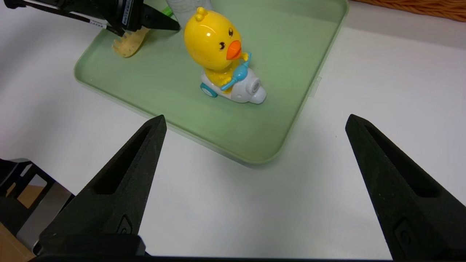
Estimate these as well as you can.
> how far is the duck from the camera along each axis (x right, y down, z forward)? give three numbers in cm.
-2.0, -8.8, 21.7
